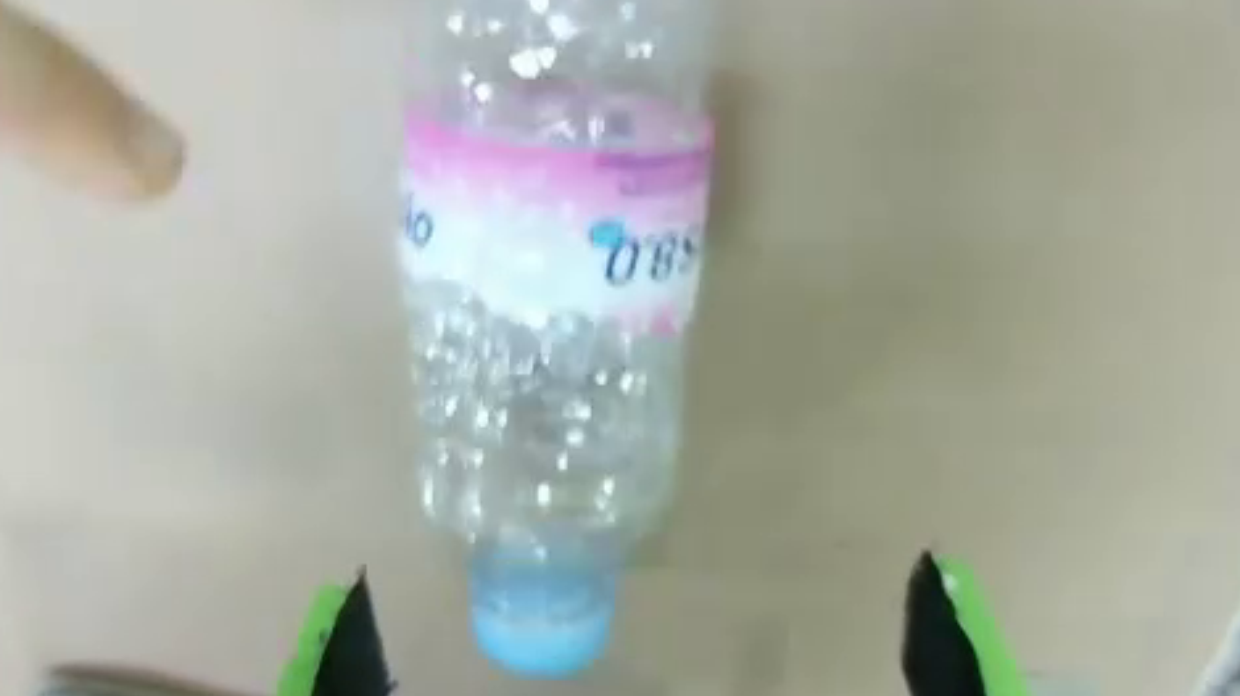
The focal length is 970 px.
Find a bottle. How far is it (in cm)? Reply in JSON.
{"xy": [558, 243], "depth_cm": 15.6}
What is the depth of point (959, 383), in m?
0.209
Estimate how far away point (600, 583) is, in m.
0.201
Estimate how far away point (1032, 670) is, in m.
0.240
